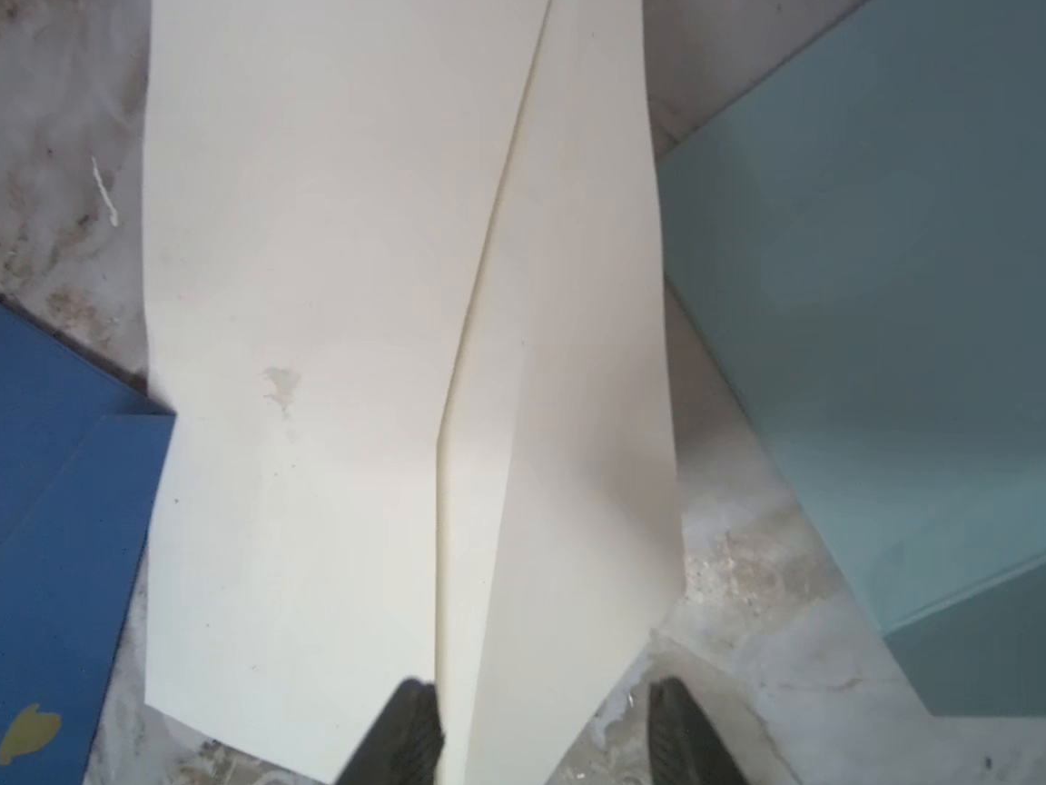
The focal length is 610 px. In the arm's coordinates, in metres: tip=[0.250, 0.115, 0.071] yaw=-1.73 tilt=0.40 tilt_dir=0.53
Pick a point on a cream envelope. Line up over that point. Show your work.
Cream envelope: at (329, 293)
Spot straight below the gripper: (610, 544)
Offset right in the image: about -0.073 m
Offset up in the image: about 0.057 m
Image right, in the arm's axes = (cos(yaw), sin(yaw)) = (cos(-1.73), sin(-1.73)) = (-0.159, -0.987)
Image up, in the arm's axes = (-sin(yaw), cos(yaw)) = (0.987, -0.159)
Move = offset right * image right + offset up * image up = -0.073 * (-0.159, -0.987) + 0.057 * (0.987, -0.159) = (0.068, 0.063) m
Goal = tip + move = (0.250, 0.115) + (0.068, 0.063) = (0.318, 0.178) m
Length of the move = sqrt(0.068^2 + 0.063^2) = 0.093 m
Lined up before the move (within 0.02 m)? 0.093 >= 0.02, so no
